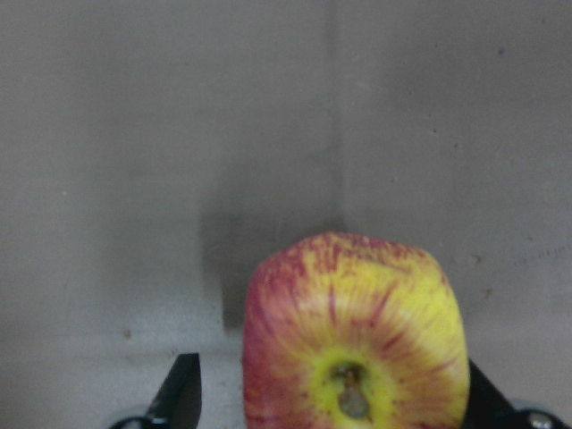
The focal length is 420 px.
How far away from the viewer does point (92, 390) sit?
0.167 meters

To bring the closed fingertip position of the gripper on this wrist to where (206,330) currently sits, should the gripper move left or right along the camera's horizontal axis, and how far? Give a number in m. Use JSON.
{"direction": "left", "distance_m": 0.044}

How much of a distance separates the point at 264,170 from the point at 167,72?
1.99 inches

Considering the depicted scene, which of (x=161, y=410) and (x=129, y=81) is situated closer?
(x=161, y=410)

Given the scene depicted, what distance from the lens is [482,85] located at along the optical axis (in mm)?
151

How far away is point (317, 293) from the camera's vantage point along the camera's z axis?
0.338 ft

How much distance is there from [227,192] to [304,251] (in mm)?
54

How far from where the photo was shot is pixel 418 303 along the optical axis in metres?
0.101

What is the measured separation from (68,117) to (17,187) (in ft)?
0.111

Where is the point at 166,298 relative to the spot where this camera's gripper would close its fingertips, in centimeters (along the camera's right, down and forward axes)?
(-5.9, -2.6, 0.2)

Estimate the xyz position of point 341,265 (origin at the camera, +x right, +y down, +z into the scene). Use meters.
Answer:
(0.014, 0.013, 0.107)

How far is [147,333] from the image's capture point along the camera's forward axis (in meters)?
0.164

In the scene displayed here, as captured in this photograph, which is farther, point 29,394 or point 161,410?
point 29,394

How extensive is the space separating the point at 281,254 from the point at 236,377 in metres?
0.072

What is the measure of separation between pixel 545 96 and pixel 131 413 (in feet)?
0.658

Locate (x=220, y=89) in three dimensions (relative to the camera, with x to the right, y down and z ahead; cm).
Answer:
(-2.5, -4.7, 15.3)

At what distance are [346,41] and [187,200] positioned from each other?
0.083 meters

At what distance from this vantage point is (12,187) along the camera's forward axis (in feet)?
0.522

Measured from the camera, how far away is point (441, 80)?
15.1 cm

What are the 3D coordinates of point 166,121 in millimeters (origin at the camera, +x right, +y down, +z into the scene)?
(-45, -35, 155)

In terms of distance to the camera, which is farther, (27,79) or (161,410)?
(27,79)

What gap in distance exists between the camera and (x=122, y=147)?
6.16 inches

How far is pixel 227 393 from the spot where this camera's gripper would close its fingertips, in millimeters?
39

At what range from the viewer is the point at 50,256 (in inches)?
6.37
